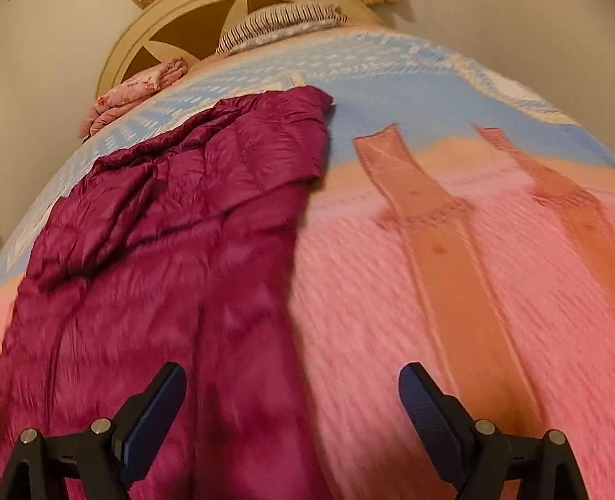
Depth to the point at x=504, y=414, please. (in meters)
About 0.093 meters.
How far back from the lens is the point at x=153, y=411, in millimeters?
Approximately 70 millimeters.
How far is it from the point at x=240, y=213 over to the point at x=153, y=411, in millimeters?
It comes to 163 millimeters.
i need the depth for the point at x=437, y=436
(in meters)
Depth: 0.068 meters.
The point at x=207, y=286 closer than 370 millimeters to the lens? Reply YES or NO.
YES
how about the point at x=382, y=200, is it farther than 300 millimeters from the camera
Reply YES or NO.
NO
